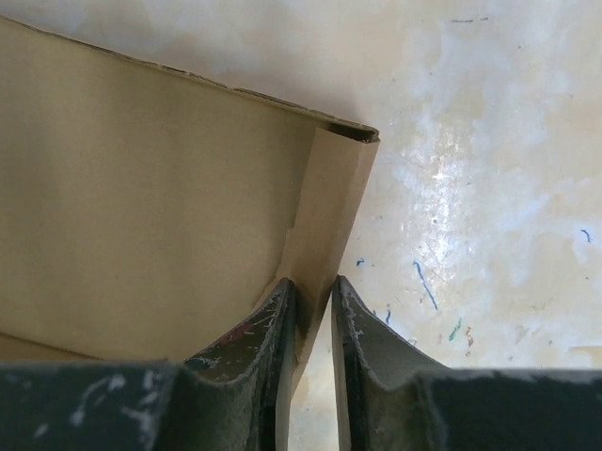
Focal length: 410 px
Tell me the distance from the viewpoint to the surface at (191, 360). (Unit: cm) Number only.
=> 7.6
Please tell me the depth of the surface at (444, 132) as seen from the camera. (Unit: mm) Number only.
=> 146
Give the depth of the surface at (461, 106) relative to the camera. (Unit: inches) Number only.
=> 5.6
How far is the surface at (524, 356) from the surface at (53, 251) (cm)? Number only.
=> 20.5
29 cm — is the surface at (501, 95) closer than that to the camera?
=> yes
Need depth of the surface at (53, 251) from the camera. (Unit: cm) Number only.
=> 17.1
